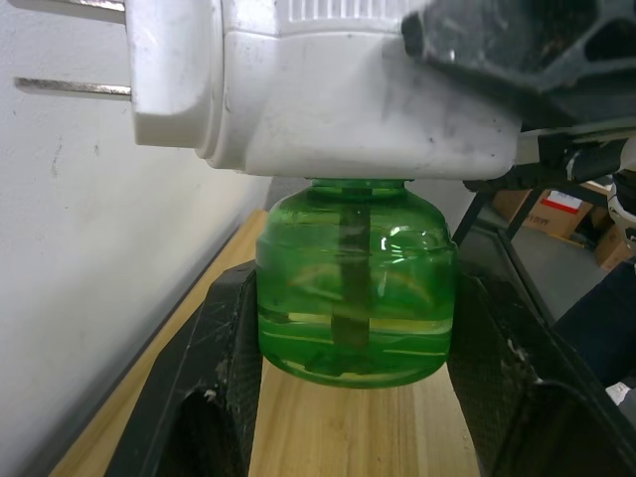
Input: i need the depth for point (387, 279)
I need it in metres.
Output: 0.069 metres
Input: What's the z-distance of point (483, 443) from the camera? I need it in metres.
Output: 0.068 metres
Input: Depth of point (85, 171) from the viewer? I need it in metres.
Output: 0.225 metres
